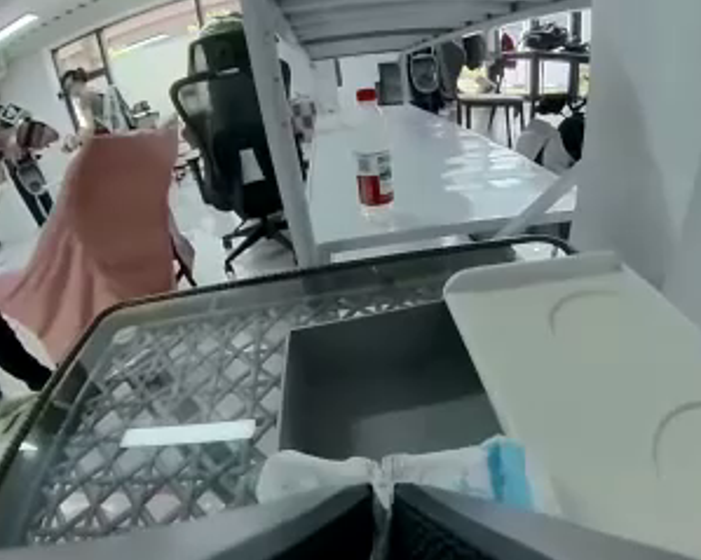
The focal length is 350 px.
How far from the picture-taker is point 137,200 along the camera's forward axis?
0.97 meters

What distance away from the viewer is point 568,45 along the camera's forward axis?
234.6 centimetres

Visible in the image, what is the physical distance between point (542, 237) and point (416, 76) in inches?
137.59

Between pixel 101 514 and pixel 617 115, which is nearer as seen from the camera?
pixel 101 514

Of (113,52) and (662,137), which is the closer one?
(662,137)

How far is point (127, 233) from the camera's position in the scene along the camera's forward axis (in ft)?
3.21

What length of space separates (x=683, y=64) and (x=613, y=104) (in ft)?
0.40

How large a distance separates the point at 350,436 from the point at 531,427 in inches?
4.81

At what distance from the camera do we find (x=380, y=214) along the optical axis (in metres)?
0.63

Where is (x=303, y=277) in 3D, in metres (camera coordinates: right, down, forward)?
(-0.057, -0.003, 0.431)

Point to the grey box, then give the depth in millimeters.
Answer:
[345, 371], 253 millimeters

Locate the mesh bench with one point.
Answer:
[148, 397]

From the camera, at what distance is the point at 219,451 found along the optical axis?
247 millimetres

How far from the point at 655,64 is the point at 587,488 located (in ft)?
1.47

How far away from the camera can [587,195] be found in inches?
18.35

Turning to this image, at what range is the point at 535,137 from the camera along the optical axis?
1.05m

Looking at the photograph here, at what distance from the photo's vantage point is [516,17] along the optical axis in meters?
0.76

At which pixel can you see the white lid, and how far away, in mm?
(652, 408), 126 mm

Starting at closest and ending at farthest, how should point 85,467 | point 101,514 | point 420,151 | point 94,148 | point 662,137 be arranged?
point 101,514 < point 85,467 < point 662,137 < point 94,148 < point 420,151

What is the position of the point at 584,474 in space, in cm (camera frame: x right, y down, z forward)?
(9.5, 7.8, 11.3)
